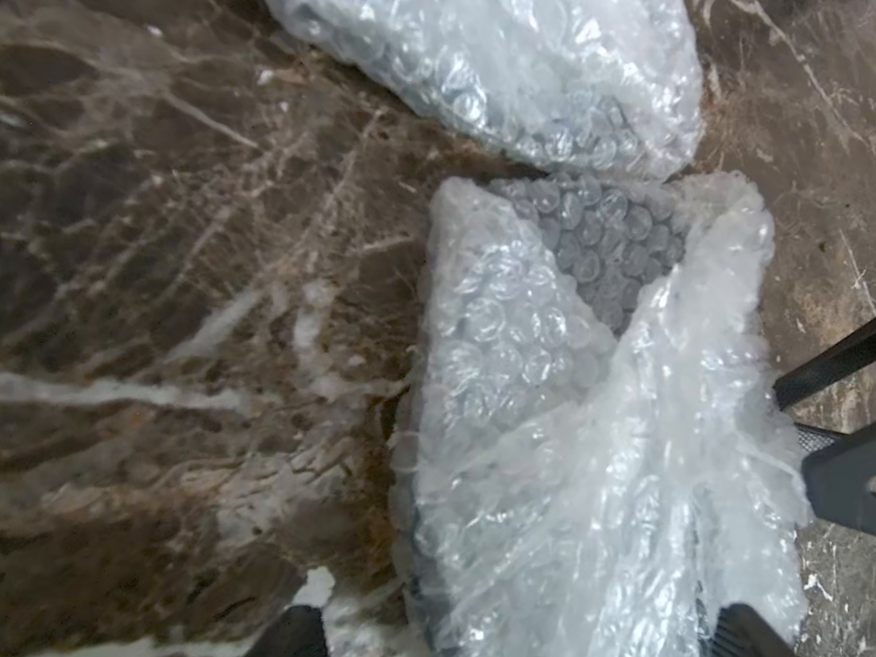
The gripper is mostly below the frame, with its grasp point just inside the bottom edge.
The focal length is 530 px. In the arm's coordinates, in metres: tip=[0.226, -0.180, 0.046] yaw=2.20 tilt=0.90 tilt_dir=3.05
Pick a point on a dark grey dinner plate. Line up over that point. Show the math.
Dark grey dinner plate: pixel (592, 245)
Where the gripper would land: (483, 619)
Gap right in the picture ≈ 0.030 m
Gap up in the picture ≈ 0.075 m
Picture right, in the arm's axes = (cos(yaw), sin(yaw)) = (cos(2.20), sin(2.20)) = (-0.589, 0.808)
Picture up, in the arm's axes = (-sin(yaw), cos(yaw)) = (-0.808, -0.589)
Move = gap right * picture right + gap up * picture up = 0.030 * (-0.589, 0.808) + 0.075 * (-0.808, -0.589) = (-0.078, -0.020) m
Goal = tip + move = (0.226, -0.180) + (-0.078, -0.020) = (0.148, -0.200) m
Distance to move = sqrt((-0.078)^2 + (-0.020)^2) = 0.081 m
Lined up already (within 0.02 m)? 0.081 >= 0.02, so no
